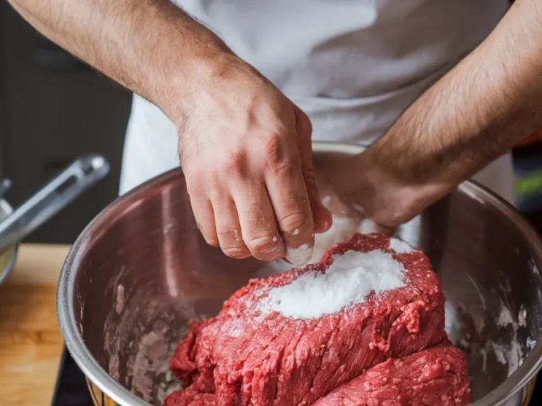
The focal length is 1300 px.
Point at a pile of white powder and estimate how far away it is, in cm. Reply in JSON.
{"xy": [338, 283], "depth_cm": 83.0}
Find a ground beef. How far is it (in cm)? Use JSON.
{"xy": [299, 350], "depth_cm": 80.0}
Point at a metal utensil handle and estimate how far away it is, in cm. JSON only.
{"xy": [39, 208], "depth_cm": 94.4}
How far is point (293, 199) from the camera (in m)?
0.772
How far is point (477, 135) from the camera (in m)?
0.855
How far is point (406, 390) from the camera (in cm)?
79.2
